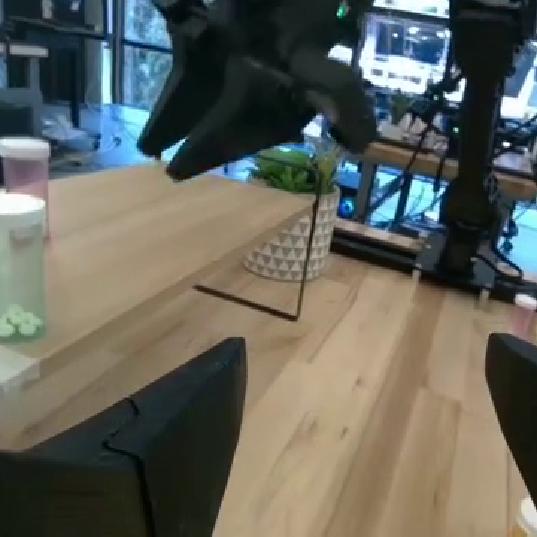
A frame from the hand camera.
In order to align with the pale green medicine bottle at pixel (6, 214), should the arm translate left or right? left
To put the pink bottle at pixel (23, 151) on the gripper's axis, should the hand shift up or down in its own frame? up
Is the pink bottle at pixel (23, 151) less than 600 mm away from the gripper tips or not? yep
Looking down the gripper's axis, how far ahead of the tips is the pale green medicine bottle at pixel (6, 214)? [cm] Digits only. 9.1
